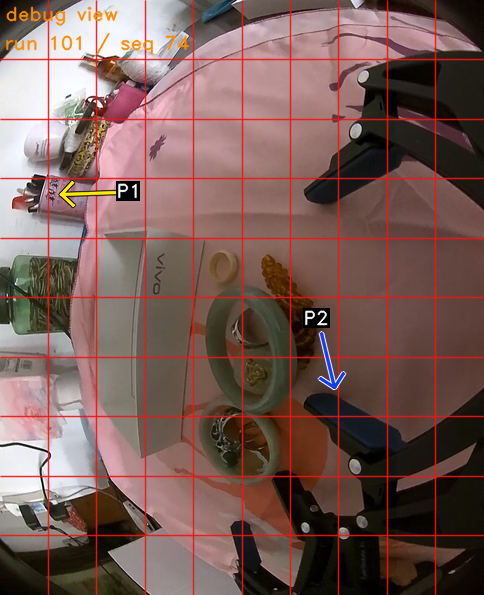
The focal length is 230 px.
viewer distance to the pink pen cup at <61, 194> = 23.1 cm
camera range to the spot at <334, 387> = 10.7 cm
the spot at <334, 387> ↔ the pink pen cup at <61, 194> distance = 39.5 cm
